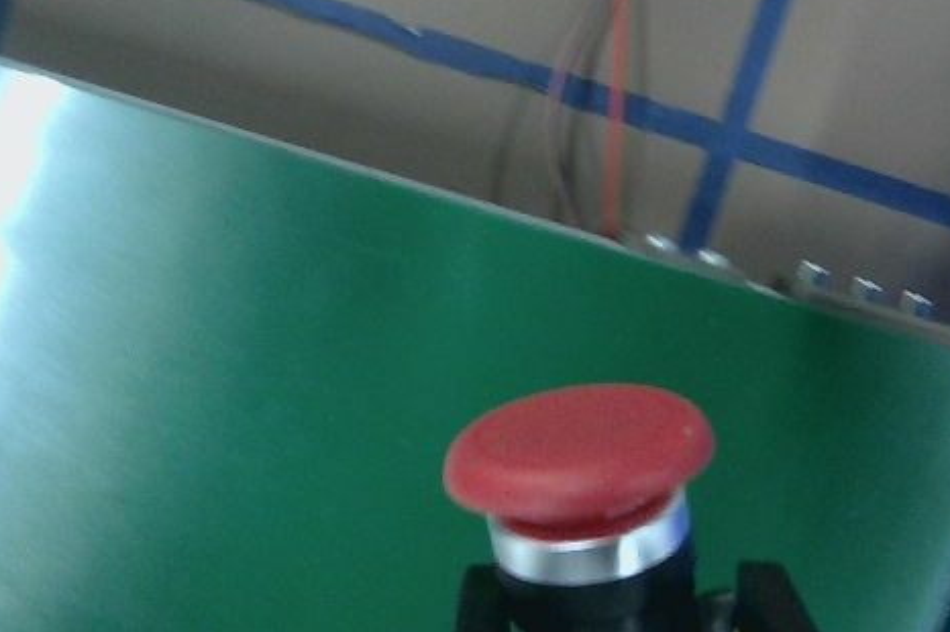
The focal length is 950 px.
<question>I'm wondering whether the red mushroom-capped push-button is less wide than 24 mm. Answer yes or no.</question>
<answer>no</answer>
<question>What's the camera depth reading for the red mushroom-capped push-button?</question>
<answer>143 mm</answer>
